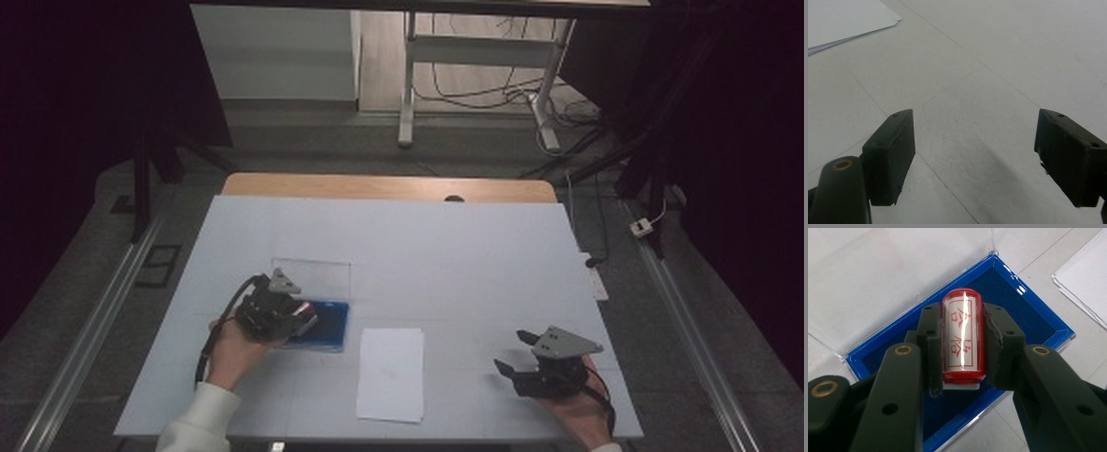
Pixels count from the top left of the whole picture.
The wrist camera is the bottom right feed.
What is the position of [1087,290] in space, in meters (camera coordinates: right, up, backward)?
(0.103, 0.040, -0.166)

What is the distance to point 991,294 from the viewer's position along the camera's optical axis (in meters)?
0.15

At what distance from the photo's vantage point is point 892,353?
7.6 centimetres

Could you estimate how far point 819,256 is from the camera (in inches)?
6.79

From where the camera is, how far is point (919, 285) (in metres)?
0.17

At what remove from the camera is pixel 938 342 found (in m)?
0.08

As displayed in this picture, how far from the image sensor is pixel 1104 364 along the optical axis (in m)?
0.15

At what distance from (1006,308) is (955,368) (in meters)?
0.07

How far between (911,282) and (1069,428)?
15.1 cm

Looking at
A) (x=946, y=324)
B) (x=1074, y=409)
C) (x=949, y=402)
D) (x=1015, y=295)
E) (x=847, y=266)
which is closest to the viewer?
(x=1074, y=409)

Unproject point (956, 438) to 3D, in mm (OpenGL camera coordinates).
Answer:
(0, -66, -135)

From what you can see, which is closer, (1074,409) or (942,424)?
(1074,409)

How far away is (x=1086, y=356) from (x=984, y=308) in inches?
3.72

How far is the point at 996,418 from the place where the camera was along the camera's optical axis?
0.456 feet

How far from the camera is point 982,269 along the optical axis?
15.3cm

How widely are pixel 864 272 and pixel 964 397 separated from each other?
0.13 metres

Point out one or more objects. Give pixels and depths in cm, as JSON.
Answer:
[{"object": "red stamp", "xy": [962, 337], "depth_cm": 10.1}]

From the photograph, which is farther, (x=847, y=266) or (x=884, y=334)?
(x=847, y=266)
